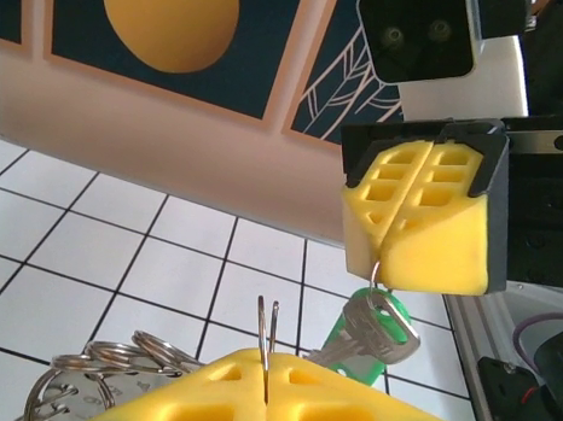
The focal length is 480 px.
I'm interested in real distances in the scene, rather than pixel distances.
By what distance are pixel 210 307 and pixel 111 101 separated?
0.35 metres

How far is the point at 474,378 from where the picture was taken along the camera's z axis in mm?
558

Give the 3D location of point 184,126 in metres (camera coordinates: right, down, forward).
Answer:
(-0.141, -0.123, 0.686)

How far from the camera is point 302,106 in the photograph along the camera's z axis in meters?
0.66

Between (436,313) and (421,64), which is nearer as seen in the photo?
(421,64)

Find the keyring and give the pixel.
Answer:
[268, 334]

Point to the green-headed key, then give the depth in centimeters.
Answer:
(370, 331), 15.1 centimeters

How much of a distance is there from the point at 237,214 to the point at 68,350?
0.995 ft

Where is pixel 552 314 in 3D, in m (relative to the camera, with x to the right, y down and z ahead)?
(0.390, 0.149, 0.706)

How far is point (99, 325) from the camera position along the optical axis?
455 millimetres

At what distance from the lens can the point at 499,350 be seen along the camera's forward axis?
24.11 inches

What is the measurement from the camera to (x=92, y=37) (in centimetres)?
62.7

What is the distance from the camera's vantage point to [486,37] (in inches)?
7.46

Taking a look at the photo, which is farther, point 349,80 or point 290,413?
point 349,80

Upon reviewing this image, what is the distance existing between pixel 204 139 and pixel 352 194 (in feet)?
1.79

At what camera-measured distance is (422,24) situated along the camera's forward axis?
189 millimetres

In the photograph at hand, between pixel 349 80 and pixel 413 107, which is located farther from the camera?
pixel 349 80

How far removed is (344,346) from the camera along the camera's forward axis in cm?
15.5

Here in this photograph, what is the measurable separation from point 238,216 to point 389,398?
0.60 meters
